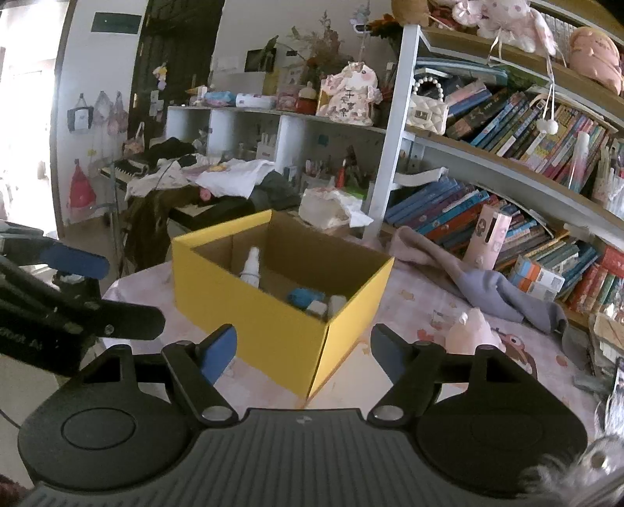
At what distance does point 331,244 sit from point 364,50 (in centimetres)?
77.8

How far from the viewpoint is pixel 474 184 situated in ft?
2.178

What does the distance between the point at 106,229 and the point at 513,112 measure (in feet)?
8.874

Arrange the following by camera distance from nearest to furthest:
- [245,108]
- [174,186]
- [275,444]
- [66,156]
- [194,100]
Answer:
1. [275,444]
2. [174,186]
3. [245,108]
4. [194,100]
5. [66,156]

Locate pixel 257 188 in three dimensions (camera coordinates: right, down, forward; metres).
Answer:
(-0.128, -0.209, 0.832)

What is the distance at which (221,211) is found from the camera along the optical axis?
0.757 meters

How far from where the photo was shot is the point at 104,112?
71.24 inches

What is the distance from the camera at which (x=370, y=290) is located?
14.22 inches

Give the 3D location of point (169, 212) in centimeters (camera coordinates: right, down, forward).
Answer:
(-38.5, -13.8, 77.8)

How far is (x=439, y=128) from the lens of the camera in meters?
0.607

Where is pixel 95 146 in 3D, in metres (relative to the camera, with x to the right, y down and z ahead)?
(-1.756, -0.966, 1.881)

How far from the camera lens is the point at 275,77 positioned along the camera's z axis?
3.649 feet

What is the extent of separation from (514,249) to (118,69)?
2.881m

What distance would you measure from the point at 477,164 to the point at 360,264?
2.055 feet

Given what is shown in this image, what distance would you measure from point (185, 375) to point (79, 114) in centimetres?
265.3

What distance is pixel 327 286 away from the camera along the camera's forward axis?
50.6 centimetres

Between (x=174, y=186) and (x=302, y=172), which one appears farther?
(x=302, y=172)

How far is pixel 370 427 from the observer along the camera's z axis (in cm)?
5.0

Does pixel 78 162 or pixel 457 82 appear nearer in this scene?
pixel 457 82

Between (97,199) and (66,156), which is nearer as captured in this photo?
(66,156)

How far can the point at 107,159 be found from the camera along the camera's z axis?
2020mm

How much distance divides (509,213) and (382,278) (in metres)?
0.489

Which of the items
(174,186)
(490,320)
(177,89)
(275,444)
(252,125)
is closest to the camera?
(275,444)
